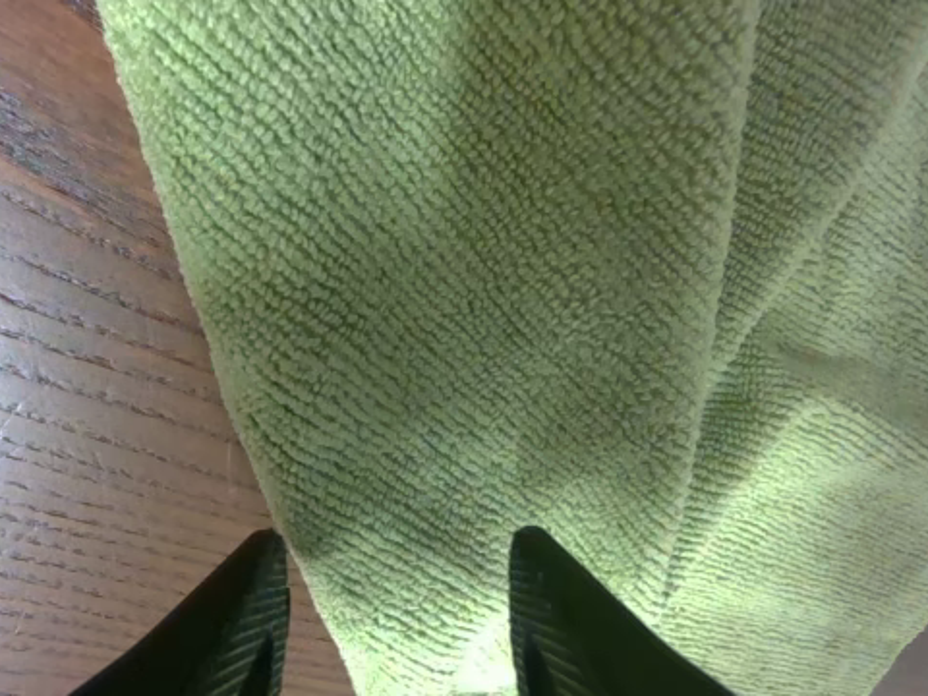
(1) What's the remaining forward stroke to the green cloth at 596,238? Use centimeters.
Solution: 2.0
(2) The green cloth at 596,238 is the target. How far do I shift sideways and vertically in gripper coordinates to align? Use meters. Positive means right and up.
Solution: (0.031, 0.047)
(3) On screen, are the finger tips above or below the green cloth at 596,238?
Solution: below
